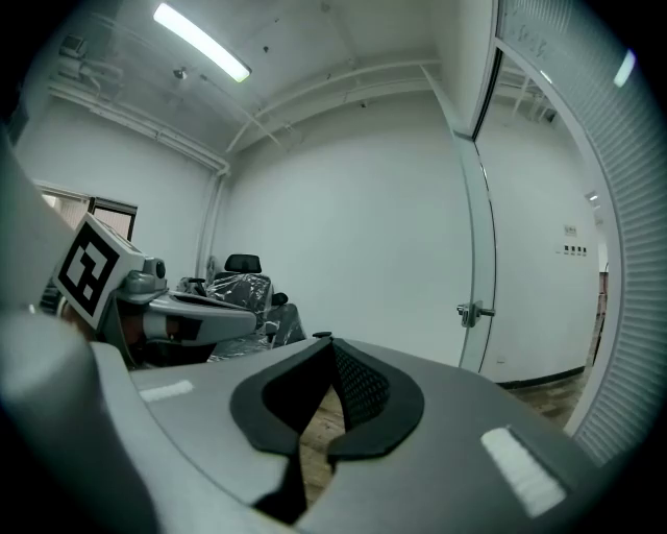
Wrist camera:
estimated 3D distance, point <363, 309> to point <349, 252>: 0.55 m
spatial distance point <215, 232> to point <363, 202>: 2.44 m
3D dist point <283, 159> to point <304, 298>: 1.98 m
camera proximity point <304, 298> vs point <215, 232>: point <304, 298>
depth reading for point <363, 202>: 1.48 m
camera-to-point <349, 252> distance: 1.50 m
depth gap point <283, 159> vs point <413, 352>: 0.80 m
